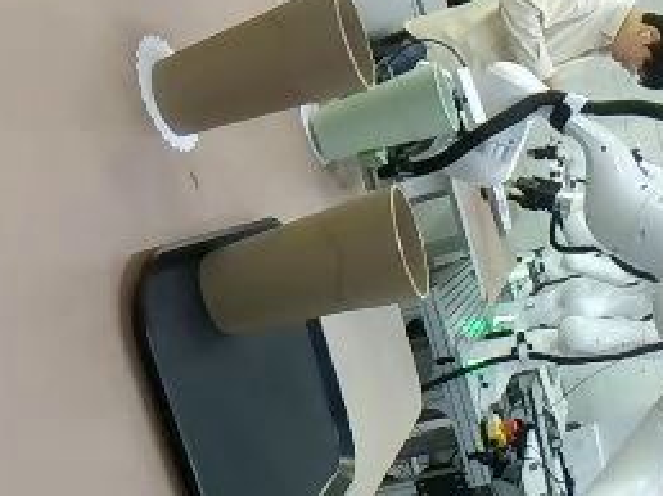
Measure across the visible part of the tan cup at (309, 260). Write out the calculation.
Actual size ≈ 7.0 cm
Opposite edges: (296, 219), (327, 311)
Size in pixels = √((327 - 296)² + (311 - 219)²) = 97 px
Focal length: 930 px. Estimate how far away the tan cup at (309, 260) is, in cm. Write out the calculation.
Depth = focal length · actual size / size in pixels = 930 · 7.0 / 97 = 67.1 cm
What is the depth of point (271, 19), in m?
0.638
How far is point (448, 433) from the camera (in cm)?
287.8
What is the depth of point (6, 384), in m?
0.435
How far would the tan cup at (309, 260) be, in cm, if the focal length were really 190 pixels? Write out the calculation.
Depth = focal length · actual size / size in pixels = 190 · 7.0 / 97 = 13.7 cm
